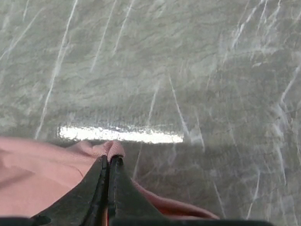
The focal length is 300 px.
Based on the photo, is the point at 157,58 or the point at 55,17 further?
the point at 55,17

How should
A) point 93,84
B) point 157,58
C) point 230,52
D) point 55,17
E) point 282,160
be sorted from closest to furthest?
point 282,160, point 230,52, point 157,58, point 93,84, point 55,17

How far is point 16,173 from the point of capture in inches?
11.67

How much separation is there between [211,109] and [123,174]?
136 mm

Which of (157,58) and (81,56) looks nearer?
(157,58)

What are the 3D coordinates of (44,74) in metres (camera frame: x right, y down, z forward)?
(-0.109, -0.040, 0.305)

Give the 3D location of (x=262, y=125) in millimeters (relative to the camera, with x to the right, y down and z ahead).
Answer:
(78, 9, 223)

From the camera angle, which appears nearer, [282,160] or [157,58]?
[282,160]

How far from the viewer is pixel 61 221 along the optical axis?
0.072 metres

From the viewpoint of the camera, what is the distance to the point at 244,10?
0.770 feet

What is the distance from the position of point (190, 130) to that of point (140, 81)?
61 millimetres

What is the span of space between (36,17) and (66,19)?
0.136 ft

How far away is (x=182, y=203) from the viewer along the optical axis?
0.777 feet

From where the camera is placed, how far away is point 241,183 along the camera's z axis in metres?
0.224

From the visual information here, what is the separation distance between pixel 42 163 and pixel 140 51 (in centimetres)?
14.1

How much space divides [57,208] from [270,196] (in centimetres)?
17.6

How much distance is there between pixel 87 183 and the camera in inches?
4.09

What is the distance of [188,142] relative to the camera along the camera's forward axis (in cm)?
24.2

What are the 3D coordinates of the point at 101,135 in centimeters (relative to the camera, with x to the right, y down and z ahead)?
(-4.5, 2.0, 27.3)

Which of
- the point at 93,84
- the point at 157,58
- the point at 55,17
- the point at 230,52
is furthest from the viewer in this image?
the point at 55,17

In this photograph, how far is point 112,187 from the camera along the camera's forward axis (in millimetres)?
102

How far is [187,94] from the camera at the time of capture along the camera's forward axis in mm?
245

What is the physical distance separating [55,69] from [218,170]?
0.183 metres
